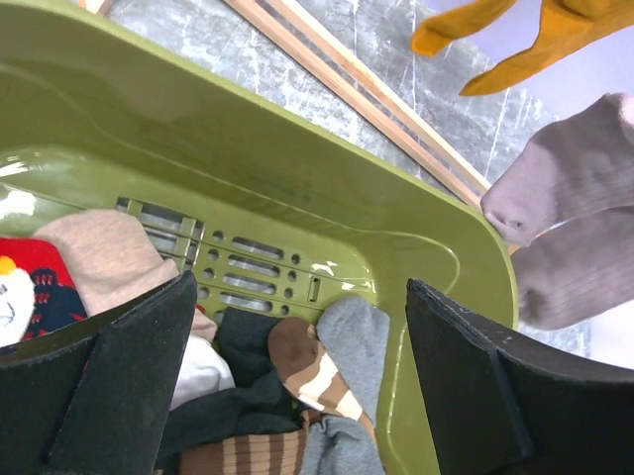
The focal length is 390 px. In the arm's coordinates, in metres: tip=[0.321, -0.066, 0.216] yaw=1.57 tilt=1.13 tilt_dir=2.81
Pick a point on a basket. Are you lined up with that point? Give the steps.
Basket: pixel (297, 188)
Where the gripper would land if lowered straight down: (173, 289)
Error right in the picture ≈ 0.059 m
Error up in the picture ≈ 0.072 m
Picture right, in the arm's axes = (cos(yaw), sin(yaw)) = (cos(1.57), sin(1.57)) = (0.001, 1.000)
Picture up, in the arm's axes = (-sin(yaw), cos(yaw)) = (-1.000, 0.001)
Move = error right × picture right + error up × picture up = 0.059 × (0.001, 1.000) + 0.072 × (-1.000, 0.001) = (-0.072, 0.059) m
Target = tip + move = (0.321, -0.066) + (-0.072, 0.059) = (0.249, -0.007) m
Distance to move = √((-0.072)² + 0.059²) = 0.093 m
Lined up (within 0.02 m)? 0.093 ≥ 0.02, so no
